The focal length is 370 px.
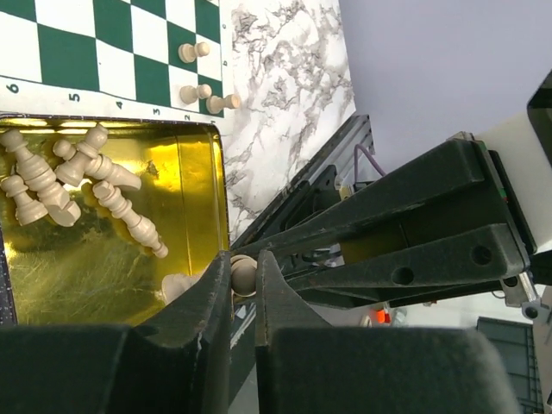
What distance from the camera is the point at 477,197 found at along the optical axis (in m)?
0.165

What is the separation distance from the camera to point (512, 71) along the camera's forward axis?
2.099 ft

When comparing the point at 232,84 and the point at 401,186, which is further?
the point at 232,84

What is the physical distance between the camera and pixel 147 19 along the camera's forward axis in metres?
0.300

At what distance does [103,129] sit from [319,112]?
42.3 centimetres

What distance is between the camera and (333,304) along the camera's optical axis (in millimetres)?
214

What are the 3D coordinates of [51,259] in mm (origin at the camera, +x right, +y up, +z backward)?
(-144, -33, -232)

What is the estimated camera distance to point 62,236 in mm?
238

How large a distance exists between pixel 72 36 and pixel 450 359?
0.953 feet

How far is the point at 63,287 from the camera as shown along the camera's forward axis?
0.784ft

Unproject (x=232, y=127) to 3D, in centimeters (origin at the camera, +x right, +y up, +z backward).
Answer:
(-4.8, 8.6, -40.4)

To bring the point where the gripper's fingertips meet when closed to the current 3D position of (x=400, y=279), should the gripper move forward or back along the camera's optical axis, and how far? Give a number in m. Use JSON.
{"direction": "forward", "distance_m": 0.021}

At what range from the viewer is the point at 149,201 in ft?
0.985

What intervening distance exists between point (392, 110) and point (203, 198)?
567mm

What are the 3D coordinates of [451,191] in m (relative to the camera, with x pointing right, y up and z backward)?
(0.076, 0.007, -0.165)

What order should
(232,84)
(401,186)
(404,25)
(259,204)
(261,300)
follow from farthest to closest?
(404,25), (259,204), (232,84), (401,186), (261,300)

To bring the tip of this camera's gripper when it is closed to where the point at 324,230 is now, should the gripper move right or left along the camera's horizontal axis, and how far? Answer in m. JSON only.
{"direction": "right", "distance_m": 0.036}

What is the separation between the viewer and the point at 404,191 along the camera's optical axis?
0.173 meters

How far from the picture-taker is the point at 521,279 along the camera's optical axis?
0.160 m

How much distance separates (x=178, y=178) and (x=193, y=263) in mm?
77

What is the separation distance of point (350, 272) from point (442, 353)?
0.476ft

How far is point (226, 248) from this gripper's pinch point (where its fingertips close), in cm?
17.0

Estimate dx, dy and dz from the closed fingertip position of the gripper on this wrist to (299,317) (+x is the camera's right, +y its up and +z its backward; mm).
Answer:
(17, -4, 67)

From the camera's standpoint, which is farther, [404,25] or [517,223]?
[404,25]

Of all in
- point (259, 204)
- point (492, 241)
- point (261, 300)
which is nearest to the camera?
point (261, 300)

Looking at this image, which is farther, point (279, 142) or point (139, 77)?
point (279, 142)

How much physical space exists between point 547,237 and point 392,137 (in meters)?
0.665
